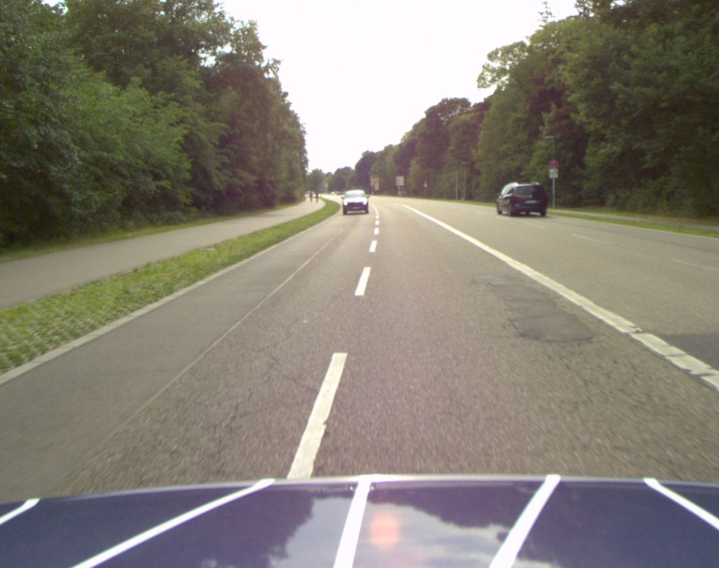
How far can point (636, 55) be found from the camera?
82.2 feet

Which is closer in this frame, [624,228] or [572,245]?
[572,245]

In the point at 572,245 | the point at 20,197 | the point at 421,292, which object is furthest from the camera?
the point at 20,197

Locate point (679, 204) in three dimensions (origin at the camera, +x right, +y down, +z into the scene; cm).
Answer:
(1642, -413, 2798)

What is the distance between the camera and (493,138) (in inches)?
2303

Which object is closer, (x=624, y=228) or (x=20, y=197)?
(x=20, y=197)

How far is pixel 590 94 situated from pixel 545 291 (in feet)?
67.3

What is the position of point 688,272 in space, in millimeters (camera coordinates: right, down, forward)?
(5951, -248, 10030)

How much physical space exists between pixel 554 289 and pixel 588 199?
33250 millimetres

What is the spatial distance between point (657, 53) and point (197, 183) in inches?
1046

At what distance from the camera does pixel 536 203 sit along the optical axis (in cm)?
2518

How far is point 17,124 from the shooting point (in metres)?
13.3

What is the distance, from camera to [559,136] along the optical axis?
129 feet

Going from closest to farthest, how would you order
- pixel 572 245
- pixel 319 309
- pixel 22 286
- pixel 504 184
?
pixel 319 309 < pixel 22 286 < pixel 572 245 < pixel 504 184

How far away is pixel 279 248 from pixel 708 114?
17682 mm

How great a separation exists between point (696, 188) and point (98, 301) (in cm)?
2558

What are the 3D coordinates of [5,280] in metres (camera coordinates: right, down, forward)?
(-7.08, -0.11, 11.35)

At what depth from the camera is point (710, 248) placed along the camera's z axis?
43.3 feet

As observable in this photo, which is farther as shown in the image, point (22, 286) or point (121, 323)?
point (22, 286)

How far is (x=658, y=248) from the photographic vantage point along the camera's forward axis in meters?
13.4

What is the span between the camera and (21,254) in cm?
1561

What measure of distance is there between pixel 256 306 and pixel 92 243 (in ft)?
41.1

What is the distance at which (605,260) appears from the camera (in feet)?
38.7
